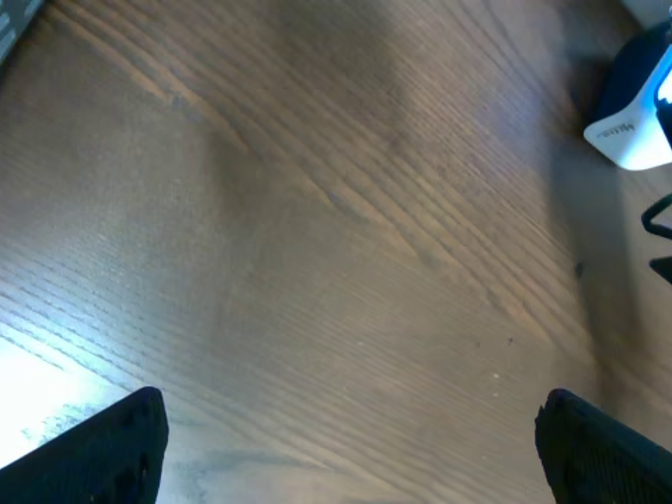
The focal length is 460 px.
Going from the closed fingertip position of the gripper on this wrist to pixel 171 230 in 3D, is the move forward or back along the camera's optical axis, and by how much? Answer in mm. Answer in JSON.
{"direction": "forward", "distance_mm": 214}

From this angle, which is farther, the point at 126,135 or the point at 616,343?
the point at 616,343

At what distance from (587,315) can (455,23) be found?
32.0 centimetres

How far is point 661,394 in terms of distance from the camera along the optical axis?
20.49 inches

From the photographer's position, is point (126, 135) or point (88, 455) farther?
point (126, 135)

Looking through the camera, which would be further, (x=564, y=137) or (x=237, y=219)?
(x=564, y=137)

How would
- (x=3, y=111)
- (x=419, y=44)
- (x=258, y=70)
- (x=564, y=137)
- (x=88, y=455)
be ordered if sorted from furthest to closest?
1. (x=564, y=137)
2. (x=419, y=44)
3. (x=258, y=70)
4. (x=3, y=111)
5. (x=88, y=455)

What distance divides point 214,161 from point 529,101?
0.302 metres

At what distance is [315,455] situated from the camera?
0.354m

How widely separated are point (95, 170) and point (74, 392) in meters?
0.141

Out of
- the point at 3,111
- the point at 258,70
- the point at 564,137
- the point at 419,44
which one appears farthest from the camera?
the point at 564,137

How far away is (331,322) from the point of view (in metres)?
0.356

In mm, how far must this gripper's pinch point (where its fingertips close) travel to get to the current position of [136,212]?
251

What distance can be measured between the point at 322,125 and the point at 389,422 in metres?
0.248

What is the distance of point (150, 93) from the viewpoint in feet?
0.990

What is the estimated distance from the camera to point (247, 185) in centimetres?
32.8

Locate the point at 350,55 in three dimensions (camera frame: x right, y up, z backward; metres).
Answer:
(0.012, 0.154, -0.356)

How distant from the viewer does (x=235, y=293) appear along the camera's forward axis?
32.6cm

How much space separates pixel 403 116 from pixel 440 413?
0.259 metres

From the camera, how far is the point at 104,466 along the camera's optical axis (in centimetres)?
7.5

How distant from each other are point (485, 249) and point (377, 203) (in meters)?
0.118

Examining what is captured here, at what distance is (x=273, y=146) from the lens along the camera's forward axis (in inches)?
13.16

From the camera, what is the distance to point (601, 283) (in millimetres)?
473

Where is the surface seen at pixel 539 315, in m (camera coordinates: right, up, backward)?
(0.201, -0.063, -0.441)

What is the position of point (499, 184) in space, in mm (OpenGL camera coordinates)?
(151, 63, -416)

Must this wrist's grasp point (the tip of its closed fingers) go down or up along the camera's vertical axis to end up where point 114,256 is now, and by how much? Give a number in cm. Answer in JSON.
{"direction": "up", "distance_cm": 3.1}

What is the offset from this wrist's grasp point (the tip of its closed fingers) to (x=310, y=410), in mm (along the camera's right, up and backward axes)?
(-22, -89, -256)
